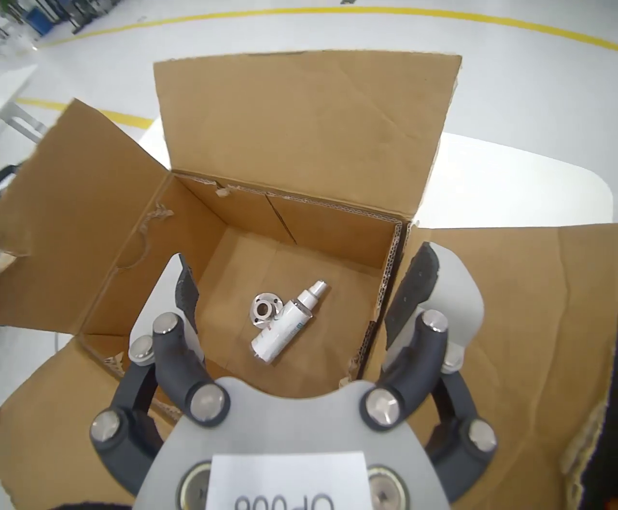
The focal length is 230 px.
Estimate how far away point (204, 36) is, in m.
1.99
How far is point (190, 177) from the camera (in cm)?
30.6
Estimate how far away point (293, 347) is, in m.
0.34
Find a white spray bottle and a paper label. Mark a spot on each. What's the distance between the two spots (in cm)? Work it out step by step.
White spray bottle: pixel (267, 346), depth ≈ 30.7 cm
Paper label: pixel (312, 480), depth ≈ 4.4 cm
Gap across the image ≈ 9.4 cm
Depth gap = 30.7 − 4.4 = 26.3 cm
Distance = √(gap across the image² + depth gap²) = √(9.4² + 26.3²) = 27.9 cm
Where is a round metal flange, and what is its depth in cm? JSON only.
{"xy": [267, 305], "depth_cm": 34.9}
